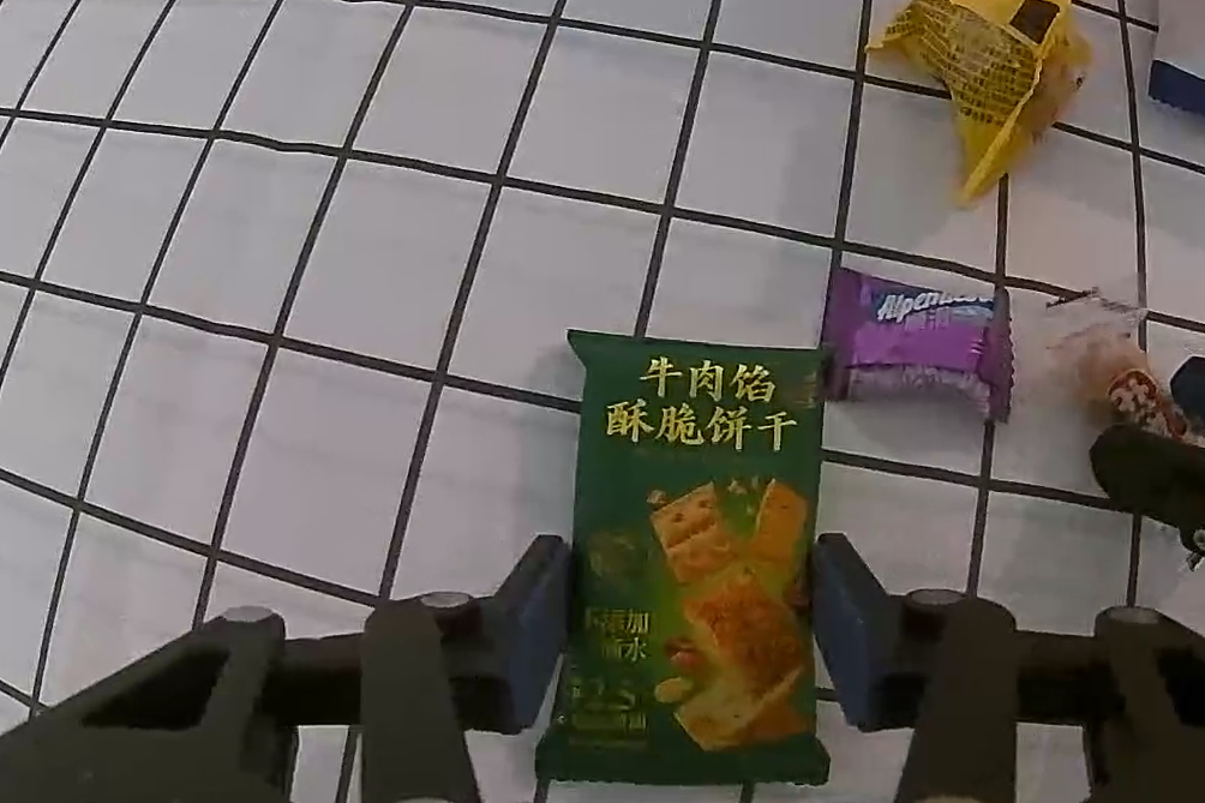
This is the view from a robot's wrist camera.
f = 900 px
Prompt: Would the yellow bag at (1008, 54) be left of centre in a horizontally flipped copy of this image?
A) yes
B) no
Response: A) yes

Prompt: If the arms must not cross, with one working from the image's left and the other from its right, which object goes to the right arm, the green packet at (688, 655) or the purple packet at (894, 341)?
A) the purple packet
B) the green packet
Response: A) the purple packet

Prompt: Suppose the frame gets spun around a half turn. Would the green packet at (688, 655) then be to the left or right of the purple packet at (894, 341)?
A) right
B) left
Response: A) right

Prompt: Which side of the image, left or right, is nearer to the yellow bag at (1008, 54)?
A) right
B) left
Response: A) right

